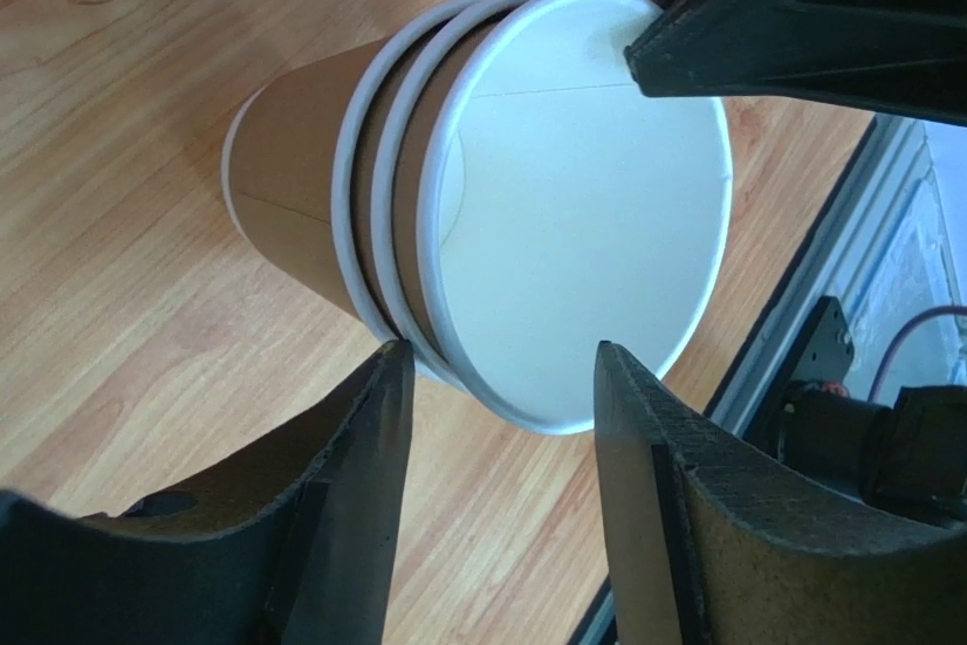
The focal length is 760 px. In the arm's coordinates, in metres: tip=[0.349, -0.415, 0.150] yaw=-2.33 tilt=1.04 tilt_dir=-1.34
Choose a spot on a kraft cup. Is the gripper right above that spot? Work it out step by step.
Kraft cup: pixel (571, 259)
Where the gripper would land: (491, 358)
Offset right in the picture ≈ 0.037 m
Offset up in the picture ≈ 0.018 m
Picture right, in the arm's axes = (cos(yaw), sin(yaw)) = (cos(-2.33), sin(-2.33)) = (-0.688, -0.725)
Picture up, in the arm's axes = (-sin(yaw), cos(yaw)) = (0.725, -0.688)
Move = offset right × picture right + offset up × picture up = 0.037 × (-0.688, -0.725) + 0.018 × (0.725, -0.688) = (-0.012, -0.039) m
New position = tip + move = (0.349, -0.415) + (-0.012, -0.039) = (0.337, -0.454) m
Length of the move = √((-0.012)² + (-0.039)²) = 0.041 m
Lined up (within 0.02 m)? 0.041 ≥ 0.02, so no
